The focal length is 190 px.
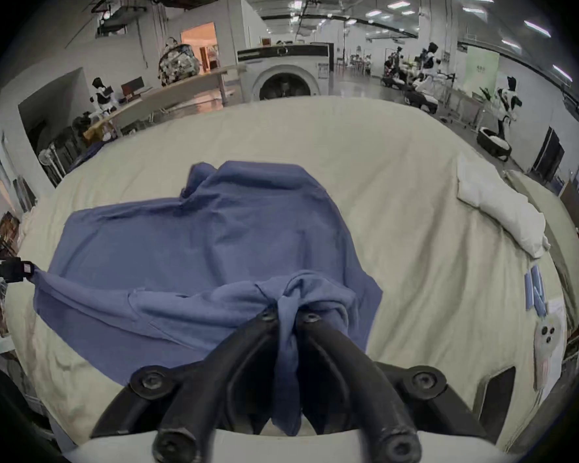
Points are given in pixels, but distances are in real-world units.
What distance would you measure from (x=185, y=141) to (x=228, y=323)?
50.2cm

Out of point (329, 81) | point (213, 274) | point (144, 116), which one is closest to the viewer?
point (213, 274)

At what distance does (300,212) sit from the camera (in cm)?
22.9

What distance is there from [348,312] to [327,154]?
28.5cm

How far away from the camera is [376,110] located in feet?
1.668

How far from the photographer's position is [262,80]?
94.1cm

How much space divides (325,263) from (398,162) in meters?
0.267

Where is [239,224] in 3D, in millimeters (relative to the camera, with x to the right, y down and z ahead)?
(-61, -8, 220)

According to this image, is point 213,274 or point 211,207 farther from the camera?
point 211,207

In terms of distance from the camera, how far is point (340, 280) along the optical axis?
172 millimetres

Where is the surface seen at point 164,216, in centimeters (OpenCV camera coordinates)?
(-19.7, -2.2, 25.0)

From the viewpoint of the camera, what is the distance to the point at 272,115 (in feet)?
1.596

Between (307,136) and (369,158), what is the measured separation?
0.489 feet

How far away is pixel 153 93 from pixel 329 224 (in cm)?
107.7

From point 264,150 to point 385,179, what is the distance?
9.21 inches

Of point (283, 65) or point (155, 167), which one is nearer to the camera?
point (155, 167)

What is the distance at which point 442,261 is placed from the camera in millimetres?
180

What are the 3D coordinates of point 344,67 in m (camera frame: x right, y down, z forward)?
(2.087, -6.066, 4.913)

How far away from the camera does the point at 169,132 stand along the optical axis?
514 mm

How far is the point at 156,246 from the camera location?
223 millimetres

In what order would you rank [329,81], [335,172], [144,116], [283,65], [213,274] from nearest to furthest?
1. [213,274]
2. [335,172]
3. [144,116]
4. [283,65]
5. [329,81]

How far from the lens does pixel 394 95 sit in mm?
3574

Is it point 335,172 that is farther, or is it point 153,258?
point 335,172
